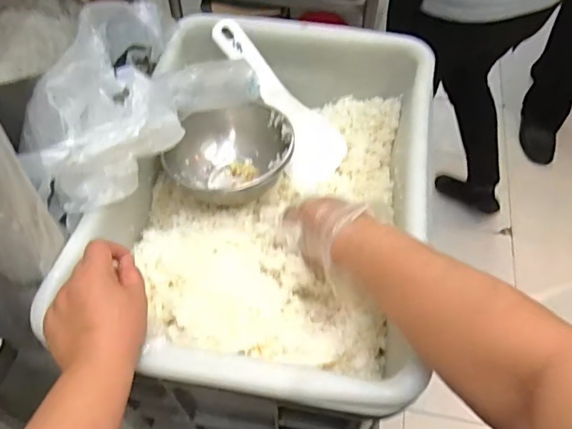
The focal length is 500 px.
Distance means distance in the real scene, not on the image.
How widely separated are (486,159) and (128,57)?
1.102 metres

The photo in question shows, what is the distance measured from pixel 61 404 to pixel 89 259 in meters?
0.132

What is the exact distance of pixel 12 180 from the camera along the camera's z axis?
402 millimetres

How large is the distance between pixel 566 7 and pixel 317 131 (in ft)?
4.406

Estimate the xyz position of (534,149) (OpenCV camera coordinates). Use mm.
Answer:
(855, -224, 1723)

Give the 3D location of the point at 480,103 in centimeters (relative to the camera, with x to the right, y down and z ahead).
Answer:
(52.6, -29.9, 135.2)

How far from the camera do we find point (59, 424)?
13.13 inches

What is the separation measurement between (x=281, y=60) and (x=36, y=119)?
0.375 m

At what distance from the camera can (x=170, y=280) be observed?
56.2 cm

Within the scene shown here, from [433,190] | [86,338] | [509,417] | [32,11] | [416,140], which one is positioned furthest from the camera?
[433,190]

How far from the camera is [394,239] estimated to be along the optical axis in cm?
45.4

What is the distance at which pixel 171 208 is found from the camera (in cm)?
66.6

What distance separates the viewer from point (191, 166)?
67.2cm

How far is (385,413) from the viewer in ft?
1.373

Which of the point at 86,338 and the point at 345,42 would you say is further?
the point at 345,42

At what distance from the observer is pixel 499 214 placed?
152.7 cm

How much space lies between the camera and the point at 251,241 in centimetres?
59.8

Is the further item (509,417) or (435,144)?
(435,144)

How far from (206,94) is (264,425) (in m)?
0.417

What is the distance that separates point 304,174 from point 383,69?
0.628 feet

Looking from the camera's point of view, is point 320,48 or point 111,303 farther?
point 320,48

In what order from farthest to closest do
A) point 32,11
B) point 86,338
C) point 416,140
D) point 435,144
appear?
point 435,144
point 32,11
point 416,140
point 86,338

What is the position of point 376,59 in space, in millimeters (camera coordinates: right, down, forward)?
(130, -221, 717)
